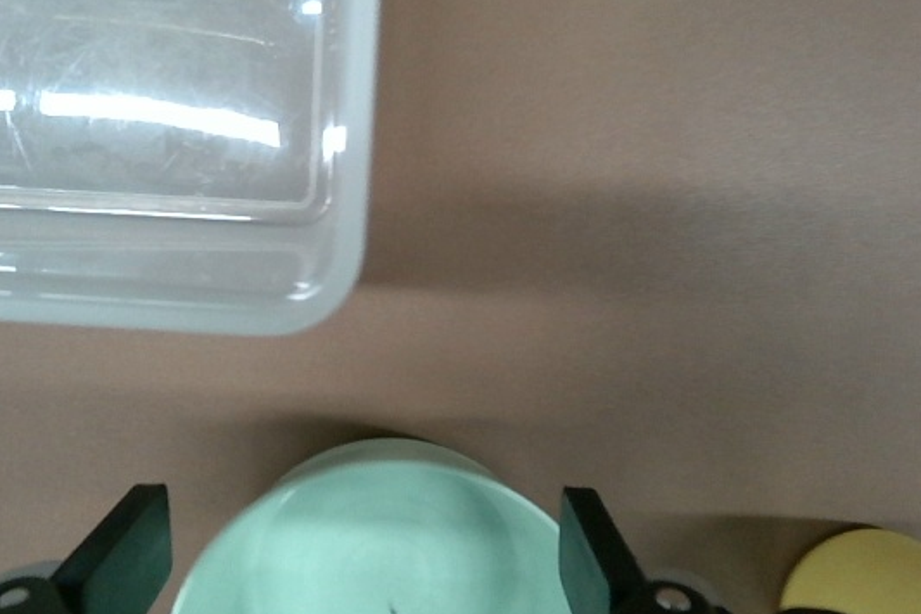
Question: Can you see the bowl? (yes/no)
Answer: Yes

